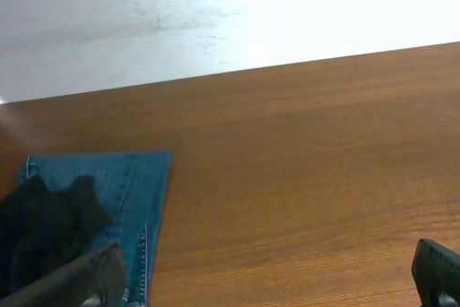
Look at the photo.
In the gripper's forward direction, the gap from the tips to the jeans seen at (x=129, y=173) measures 32.2 cm.
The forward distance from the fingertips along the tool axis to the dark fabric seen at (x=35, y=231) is 22.2 cm.
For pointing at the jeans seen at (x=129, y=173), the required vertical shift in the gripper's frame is down.
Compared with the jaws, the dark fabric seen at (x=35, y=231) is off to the left.
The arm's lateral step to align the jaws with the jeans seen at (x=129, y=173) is 21.6 cm to the left.
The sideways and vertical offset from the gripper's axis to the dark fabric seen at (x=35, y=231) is 30.0 cm to the left and 18.7 cm down.
